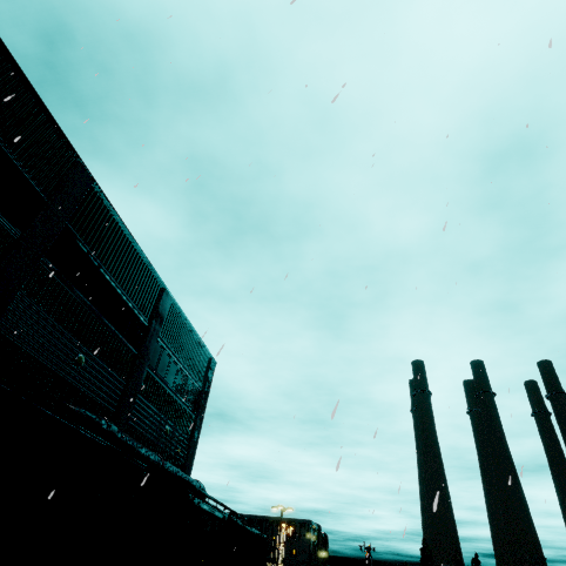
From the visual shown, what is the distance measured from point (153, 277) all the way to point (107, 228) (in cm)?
418

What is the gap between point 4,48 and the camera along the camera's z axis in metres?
11.5

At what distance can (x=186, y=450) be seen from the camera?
75.0ft

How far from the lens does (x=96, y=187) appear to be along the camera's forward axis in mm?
15543

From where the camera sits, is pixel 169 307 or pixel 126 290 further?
pixel 169 307

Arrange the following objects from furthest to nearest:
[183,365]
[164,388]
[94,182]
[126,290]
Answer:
[183,365] > [164,388] > [126,290] > [94,182]

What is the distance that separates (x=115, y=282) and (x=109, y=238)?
6.39 feet

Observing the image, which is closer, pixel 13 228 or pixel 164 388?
pixel 13 228

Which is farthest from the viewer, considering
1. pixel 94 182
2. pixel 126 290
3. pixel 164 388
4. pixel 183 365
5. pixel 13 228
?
pixel 183 365

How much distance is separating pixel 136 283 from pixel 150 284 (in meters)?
1.27

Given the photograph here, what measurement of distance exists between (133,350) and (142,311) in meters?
1.98

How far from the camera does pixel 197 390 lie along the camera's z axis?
82.2 feet

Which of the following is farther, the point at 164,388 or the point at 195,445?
the point at 195,445

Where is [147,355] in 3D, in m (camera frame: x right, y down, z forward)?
(-6.72, 3.59, 18.75)

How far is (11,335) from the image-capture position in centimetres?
1173

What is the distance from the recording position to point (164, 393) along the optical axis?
67.8 ft

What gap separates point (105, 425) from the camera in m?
13.5

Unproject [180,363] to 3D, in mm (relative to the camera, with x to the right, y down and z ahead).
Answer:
(-6099, 4795, 22520)

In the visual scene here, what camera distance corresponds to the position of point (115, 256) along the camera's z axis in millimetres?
16873

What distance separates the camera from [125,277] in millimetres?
17495

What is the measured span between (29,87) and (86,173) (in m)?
3.36

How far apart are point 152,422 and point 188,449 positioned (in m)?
4.76

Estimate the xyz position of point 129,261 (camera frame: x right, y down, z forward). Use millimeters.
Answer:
(-7299, -1037, 17895)
